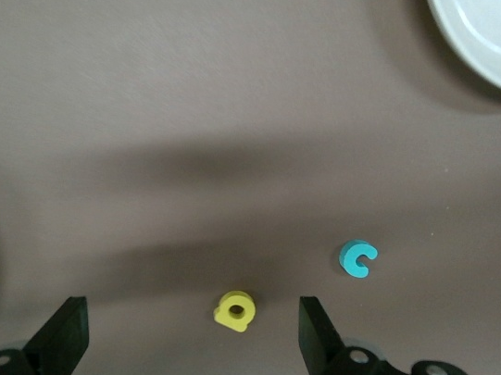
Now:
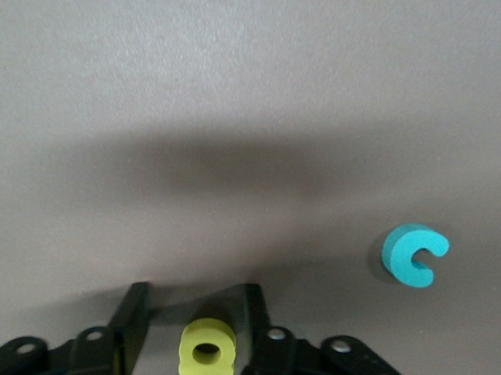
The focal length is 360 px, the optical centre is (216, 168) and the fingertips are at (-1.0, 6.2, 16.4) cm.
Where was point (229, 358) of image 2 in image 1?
[248, 319]
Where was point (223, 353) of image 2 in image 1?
[243, 314]
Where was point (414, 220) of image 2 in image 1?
[359, 237]
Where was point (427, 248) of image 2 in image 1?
[365, 254]
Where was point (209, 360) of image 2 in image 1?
[237, 316]
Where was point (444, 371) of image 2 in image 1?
[372, 330]
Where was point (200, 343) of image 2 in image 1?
[234, 304]
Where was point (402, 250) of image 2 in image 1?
[351, 255]
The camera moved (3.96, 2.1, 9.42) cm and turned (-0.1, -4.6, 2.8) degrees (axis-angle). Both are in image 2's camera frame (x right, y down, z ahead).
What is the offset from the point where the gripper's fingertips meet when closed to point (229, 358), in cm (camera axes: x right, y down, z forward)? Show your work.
Match in image 1: (248, 319)
Lens distortion: small
Corrected for the turn = (248, 319) rotated by (0.1, 4.6, -2.8) degrees = (285, 317)
Parallax in x = 285 - 229 = 56 px
Pixels from centre = 285 - 216 = 69 px
Depth = (focal length * move right - pixels from centre * move ahead) / parallax = (360 * 3.96 - 69 * 9.42) / 56 = (1425.6 - 649.98) / 56 = 775.62 / 56 = 13.9 cm
Right of the camera = (x - centre x) * depth / focal length = (229 - 216) * 13.9 / 360 = 0.5 cm
Down from the camera = (y - centre y) * depth / focal length = (358 - 168) * 13.9 / 360 = 7.3 cm
From the fingertips = (right, down, depth) - fingertips = (0.5, 7.3, 13.9) - (-1.0, 6.2, 16.4) = (1.5, 1.1, -2.5) cm
Between the fingers? maybe
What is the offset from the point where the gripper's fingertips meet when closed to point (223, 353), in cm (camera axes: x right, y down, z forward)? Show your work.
Match in image 1: (243, 314)
Lens distortion: small
Corrected for the turn = (243, 314) rotated by (0.1, 4.6, -2.8) degrees = (279, 313)
Parallax in x = 279 - 223 = 56 px
Pixels from centre = 279 - 216 = 63 px
Depth = (focal length * move right - pixels from centre * move ahead) / parallax = (360 * 3.96 - 63 * 9.42) / 56 = (1425.6 - 593.46) / 56 = 832.14 / 56 = 14.9 cm
Right of the camera = (x - centre x) * depth / focal length = (223 - 216) * 14.9 / 360 = 0.3 cm
Down from the camera = (y - centre y) * depth / focal length = (353 - 168) * 14.9 / 360 = 7.7 cm
From the fingertips = (right, down, depth) - fingertips = (0.3, 7.7, 14.9) - (-1.0, 6.2, 16.4) = (1.3, 1.5, -1.5) cm
Between the fingers? maybe
